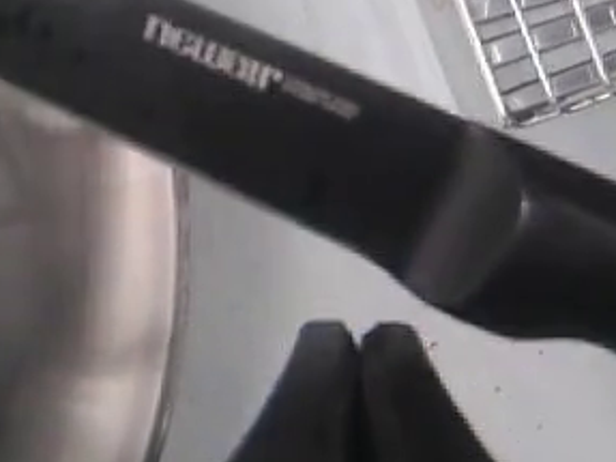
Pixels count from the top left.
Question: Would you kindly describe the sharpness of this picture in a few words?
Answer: Blurry and low in detail

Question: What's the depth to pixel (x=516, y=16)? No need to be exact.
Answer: 0.31 m

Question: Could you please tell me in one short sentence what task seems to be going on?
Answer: The gripper seems to be reaching toward a dark handle-like object, perhaps to grasp it.

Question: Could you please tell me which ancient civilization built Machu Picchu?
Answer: The Inca

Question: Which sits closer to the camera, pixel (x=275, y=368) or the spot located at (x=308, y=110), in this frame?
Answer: The spot located at (x=308, y=110)

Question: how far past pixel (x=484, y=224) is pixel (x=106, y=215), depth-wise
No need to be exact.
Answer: 0.11 m

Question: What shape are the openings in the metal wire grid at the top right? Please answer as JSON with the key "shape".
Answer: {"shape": "rectangular"}

